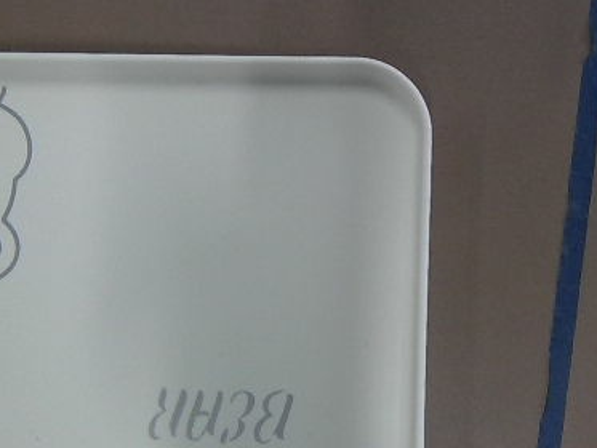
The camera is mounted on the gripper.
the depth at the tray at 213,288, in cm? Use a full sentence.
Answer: From where the picture was taken, the tray at 213,288 is about 33.9 cm away.
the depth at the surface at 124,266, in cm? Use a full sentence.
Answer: From where the picture was taken, the surface at 124,266 is about 34.4 cm away.
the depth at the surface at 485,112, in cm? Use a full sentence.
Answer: From where the picture was taken, the surface at 485,112 is about 31.7 cm away.
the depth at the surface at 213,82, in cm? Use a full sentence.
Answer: From where the picture was taken, the surface at 213,82 is about 33.3 cm away.
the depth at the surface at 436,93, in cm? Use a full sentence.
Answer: From where the picture was taken, the surface at 436,93 is about 32.0 cm away.
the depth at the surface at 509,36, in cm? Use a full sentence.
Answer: From where the picture was taken, the surface at 509,36 is about 31.5 cm away.
